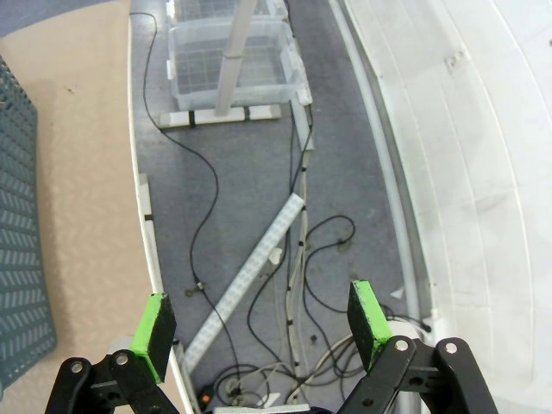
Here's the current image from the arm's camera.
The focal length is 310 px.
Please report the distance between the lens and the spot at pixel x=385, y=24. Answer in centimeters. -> 121.8
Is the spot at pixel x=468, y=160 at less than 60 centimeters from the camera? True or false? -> false
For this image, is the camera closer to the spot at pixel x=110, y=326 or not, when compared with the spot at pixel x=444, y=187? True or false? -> true
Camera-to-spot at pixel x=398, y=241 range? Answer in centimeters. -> 135.1
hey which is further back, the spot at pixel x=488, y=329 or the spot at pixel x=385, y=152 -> spot at pixel x=385, y=152
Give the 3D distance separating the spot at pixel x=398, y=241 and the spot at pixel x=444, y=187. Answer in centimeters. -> 34.6
